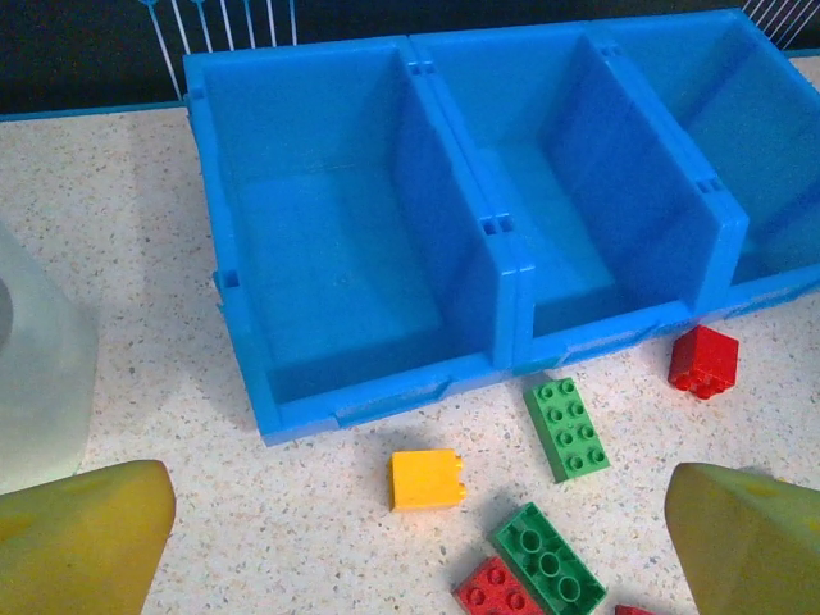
What advance is still needed to bring the fingertips level with the yellow brick at x=426, y=479? (Unit: mm) A rough figure will do. Just the number. 148
Are the jaws nearer the green brick at x=566, y=426 or the tray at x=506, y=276? tray
Give the horizontal offset in the image from the fingertips to the yellow brick at x=426, y=479. (Unit: mm) A rough figure will do. Just the number. Use signs: + is right. 5
